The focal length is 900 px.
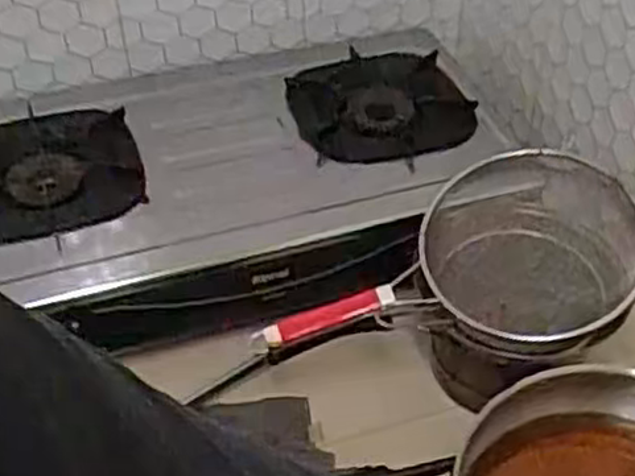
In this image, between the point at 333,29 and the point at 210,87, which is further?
the point at 333,29

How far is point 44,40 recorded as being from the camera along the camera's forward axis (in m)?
1.233

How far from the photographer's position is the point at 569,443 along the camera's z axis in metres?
0.710

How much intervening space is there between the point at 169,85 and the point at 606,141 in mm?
551

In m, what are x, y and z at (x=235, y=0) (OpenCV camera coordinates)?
(-0.105, -0.308, 1.191)

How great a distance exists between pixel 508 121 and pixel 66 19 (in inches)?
23.22

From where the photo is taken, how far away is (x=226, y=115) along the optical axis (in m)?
1.124

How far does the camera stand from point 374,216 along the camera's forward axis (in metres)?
1.001

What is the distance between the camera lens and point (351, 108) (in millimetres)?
1085

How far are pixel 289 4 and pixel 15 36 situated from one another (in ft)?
1.194

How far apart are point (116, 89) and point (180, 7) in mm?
145

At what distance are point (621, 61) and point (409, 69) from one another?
31.0cm

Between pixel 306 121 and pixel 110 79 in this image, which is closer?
pixel 306 121

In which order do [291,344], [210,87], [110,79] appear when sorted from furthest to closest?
1. [110,79]
2. [210,87]
3. [291,344]

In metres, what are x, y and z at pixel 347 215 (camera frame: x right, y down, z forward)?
(0.034, -0.025, 1.008)

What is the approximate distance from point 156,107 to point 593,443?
2.379ft

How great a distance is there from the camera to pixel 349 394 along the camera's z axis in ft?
3.172

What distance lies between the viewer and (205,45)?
1248mm

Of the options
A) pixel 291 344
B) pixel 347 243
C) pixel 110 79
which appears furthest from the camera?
pixel 110 79

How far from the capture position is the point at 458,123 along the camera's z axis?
3.622ft

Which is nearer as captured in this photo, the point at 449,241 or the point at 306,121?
the point at 449,241

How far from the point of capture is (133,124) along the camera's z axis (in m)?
1.124

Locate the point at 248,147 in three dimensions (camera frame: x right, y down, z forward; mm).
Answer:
(-81, -108, 1087)
